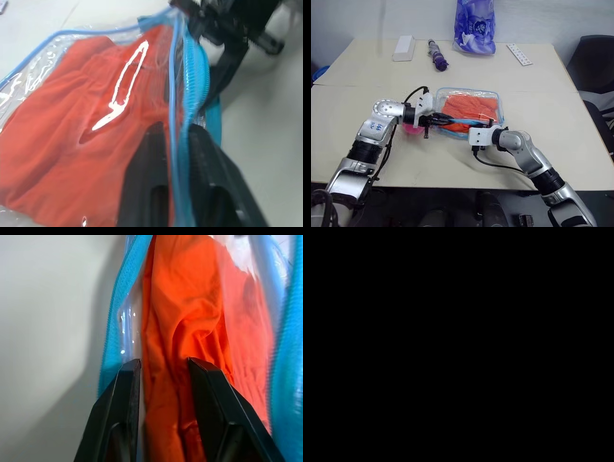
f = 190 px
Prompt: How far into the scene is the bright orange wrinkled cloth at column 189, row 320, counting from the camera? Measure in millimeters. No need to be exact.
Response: Roughly 105 millimetres.

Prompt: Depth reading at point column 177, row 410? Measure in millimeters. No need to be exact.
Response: Roughly 89 millimetres.

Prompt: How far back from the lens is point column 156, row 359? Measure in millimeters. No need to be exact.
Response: Roughly 99 millimetres.

